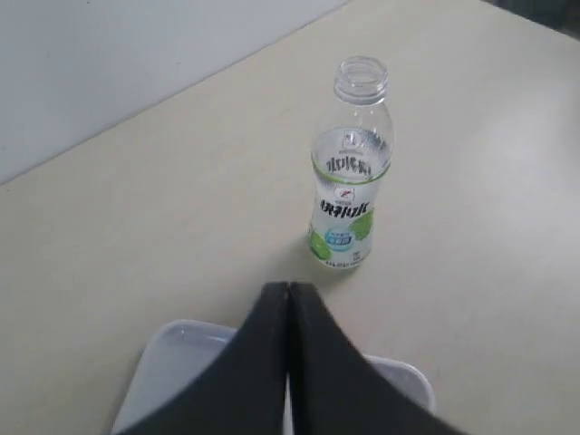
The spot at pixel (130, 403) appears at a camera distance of 39 centimetres.
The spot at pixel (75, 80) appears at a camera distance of 54 centimetres.
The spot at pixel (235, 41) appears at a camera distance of 68 centimetres.
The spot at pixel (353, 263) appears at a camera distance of 47 centimetres.
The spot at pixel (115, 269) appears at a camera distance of 48 centimetres.
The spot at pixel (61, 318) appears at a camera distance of 44 centimetres.
